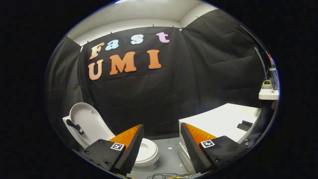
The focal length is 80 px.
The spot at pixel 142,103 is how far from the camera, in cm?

114.7cm

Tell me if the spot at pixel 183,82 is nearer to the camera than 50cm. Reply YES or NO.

NO

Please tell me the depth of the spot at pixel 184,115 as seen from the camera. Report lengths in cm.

124.2cm

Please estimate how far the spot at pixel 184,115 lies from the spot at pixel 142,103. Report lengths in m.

0.707m

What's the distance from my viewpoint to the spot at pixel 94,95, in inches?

39.6in

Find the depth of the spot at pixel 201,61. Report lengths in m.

1.043m

